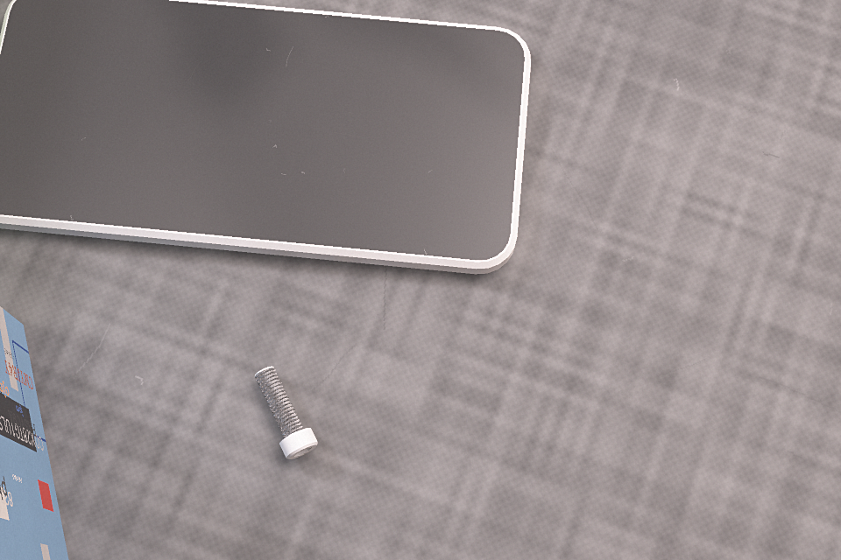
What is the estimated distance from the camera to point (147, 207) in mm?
328

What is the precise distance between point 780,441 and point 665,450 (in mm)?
31

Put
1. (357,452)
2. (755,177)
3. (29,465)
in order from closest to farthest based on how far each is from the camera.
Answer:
1. (29,465)
2. (357,452)
3. (755,177)

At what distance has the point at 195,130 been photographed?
334 mm

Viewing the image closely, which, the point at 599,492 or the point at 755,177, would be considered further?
the point at 755,177

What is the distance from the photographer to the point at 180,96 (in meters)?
0.337

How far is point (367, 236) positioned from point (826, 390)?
133 millimetres

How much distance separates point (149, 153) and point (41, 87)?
0.126ft

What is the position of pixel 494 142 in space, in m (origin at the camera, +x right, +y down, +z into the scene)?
(0.021, -0.039, 0.334)

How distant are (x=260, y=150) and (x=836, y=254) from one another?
0.546ft

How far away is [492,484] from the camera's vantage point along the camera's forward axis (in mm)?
314

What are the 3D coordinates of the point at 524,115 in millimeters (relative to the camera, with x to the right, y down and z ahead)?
(30, -47, 337)

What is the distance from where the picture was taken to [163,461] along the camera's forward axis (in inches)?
12.41

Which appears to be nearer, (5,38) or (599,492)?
(599,492)

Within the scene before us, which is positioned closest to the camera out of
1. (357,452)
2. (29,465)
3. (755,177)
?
(29,465)

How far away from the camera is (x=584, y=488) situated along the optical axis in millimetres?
314

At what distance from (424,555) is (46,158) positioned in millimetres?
153

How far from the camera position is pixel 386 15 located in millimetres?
355

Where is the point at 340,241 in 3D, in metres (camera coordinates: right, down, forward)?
(-0.022, -0.011, 0.325)

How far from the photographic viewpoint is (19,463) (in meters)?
0.287

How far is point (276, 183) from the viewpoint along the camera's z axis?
0.330 metres

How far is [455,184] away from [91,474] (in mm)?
127
